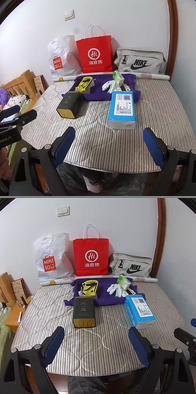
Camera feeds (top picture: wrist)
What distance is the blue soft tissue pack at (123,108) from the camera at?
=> 32.5 centimetres
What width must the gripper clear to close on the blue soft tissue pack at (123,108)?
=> 9.2 centimetres
